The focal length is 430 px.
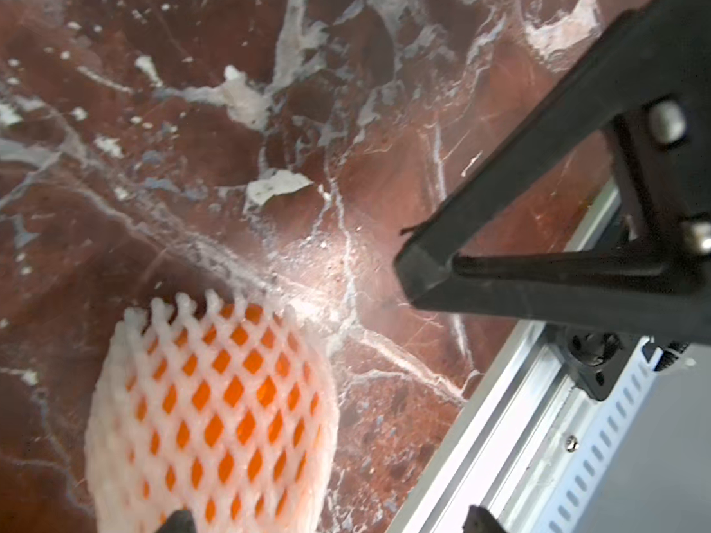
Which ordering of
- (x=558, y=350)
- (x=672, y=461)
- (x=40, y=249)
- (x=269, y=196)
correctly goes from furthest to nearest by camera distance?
1. (x=672, y=461)
2. (x=558, y=350)
3. (x=269, y=196)
4. (x=40, y=249)

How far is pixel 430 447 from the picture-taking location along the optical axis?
227mm

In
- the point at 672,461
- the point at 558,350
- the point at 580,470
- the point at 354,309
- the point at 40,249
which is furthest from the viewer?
the point at 672,461

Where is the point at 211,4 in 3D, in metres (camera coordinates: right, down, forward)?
(-0.053, -0.089, 0.159)

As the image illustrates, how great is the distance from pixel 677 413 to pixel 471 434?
21.5 cm

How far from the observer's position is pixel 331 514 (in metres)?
0.199

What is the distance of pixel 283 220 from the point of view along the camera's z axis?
7.00 inches

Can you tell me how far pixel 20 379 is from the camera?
5.31 inches

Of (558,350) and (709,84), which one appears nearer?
(709,84)

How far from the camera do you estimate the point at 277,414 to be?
11.6cm

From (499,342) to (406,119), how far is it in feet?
0.413

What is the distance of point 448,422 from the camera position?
0.762ft

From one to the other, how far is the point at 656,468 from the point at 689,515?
0.262 ft

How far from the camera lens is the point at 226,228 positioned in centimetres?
16.6

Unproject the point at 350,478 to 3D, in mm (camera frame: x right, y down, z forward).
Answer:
(-3, 95, 203)

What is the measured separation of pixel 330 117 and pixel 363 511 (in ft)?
0.571

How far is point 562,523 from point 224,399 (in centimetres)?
27.4

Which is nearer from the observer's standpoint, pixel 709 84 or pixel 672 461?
pixel 709 84

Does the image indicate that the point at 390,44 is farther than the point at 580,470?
No

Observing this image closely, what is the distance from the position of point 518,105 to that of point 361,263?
0.122 m

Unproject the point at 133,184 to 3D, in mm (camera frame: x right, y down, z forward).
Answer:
(-79, -27, 149)

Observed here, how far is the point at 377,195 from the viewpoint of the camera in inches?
7.87

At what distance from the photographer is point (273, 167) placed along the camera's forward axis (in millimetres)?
174
